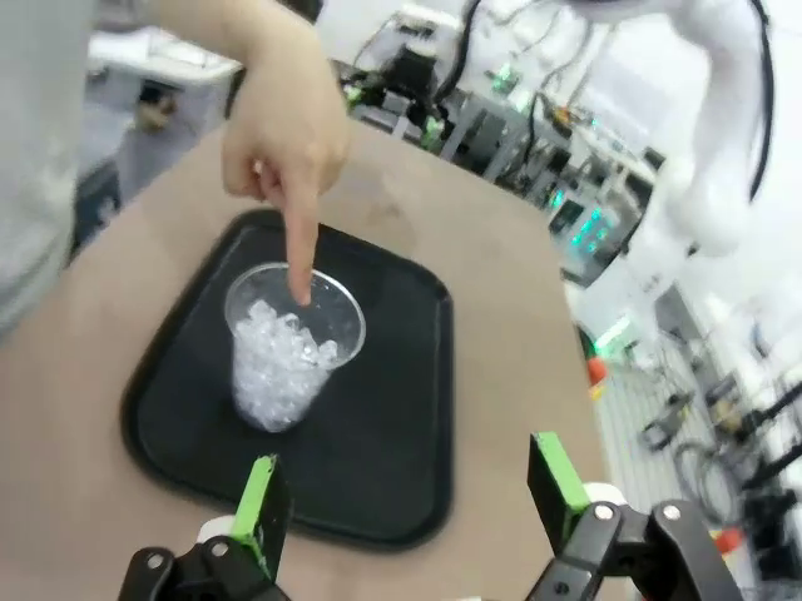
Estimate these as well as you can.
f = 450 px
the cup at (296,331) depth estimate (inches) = 12.5
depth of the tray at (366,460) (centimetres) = 35.4
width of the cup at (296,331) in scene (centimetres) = 8.5
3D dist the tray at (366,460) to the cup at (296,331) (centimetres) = 12.0
